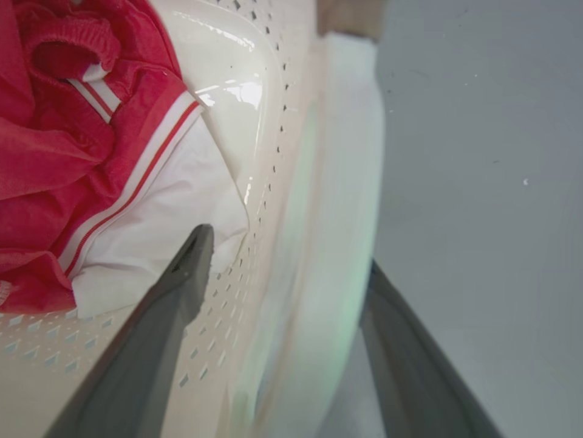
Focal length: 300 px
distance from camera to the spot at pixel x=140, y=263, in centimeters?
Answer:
approx. 21.2cm
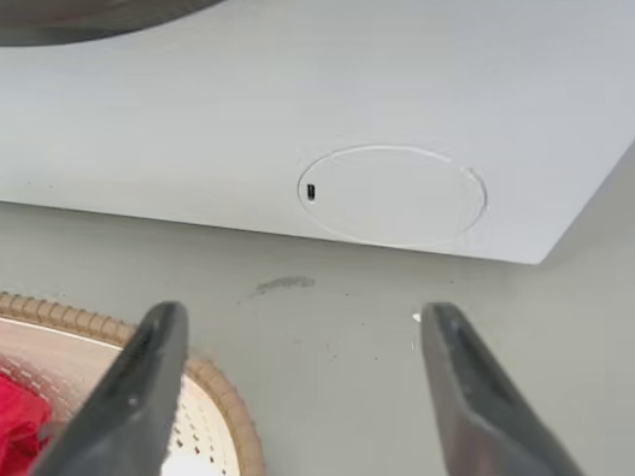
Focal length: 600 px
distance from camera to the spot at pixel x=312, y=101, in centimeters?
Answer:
approx. 30.9cm
